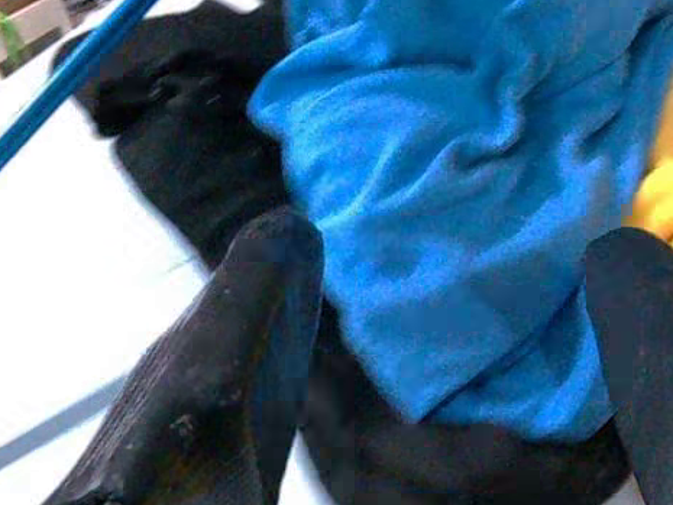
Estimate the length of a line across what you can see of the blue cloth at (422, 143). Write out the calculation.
Real span ≈ 14.0 cm
Edge pixels: (258, 123), (643, 171)
Span in the image = √((643 − 258)² + (171 − 123)²) = 388 px
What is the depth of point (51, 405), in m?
0.210
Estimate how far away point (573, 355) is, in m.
0.175
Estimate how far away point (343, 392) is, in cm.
18.3
